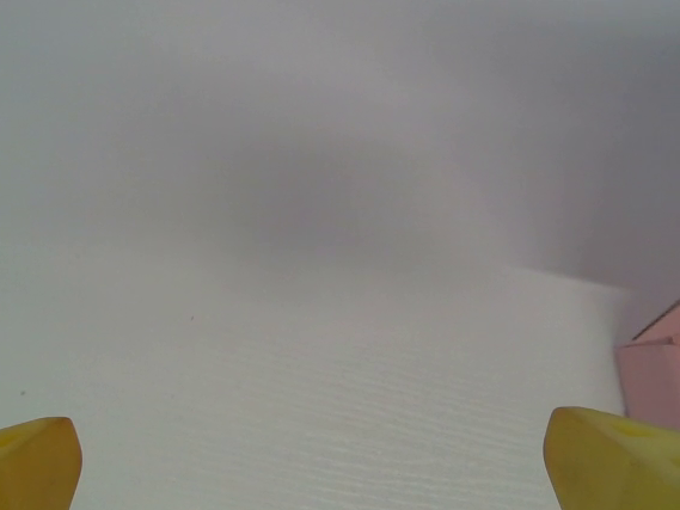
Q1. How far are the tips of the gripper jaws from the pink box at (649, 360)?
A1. About 24.2cm from the pink box.

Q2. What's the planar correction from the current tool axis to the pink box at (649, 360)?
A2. Shift 18.4cm right and 8.2cm down.

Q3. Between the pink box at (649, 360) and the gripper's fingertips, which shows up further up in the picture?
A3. The pink box at (649, 360) is further up in the picture.

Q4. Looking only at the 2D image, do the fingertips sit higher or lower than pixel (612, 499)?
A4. The fingertips are higher in the 2D image.

